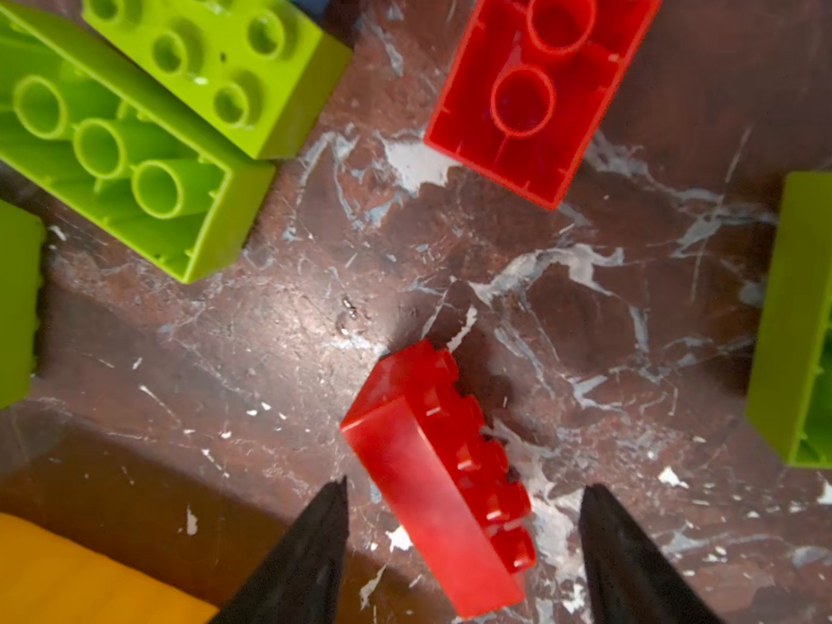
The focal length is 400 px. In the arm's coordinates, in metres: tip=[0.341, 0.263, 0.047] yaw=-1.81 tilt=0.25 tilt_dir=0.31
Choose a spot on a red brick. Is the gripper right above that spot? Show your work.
Red brick: at (439, 487)
Where the gripper would land: (456, 485)
Error right in the image ≈ -0.004 m
Error up in the image ≈ -0.001 m
Image right, in the arm's axes = (cos(yaw), sin(yaw)) = (cos(-1.81), sin(-1.81)) = (-0.237, -0.972)
Image up, in the arm's axes = (-sin(yaw), cos(yaw)) = (0.972, -0.237)
Move = error right × image right + error up × image up = -0.004 × (-0.237, -0.972) + (-0.001) × (0.972, -0.237) = (0.000, 0.004) m
New position = tip + move = (0.341, 0.263) + (0.000, 0.004) = (0.341, 0.267) m
Length of the move = √(0.000² + 0.004²) = 0.004 m
Lined up (within 0.02 m)? 0.004 < 0.02, so yes
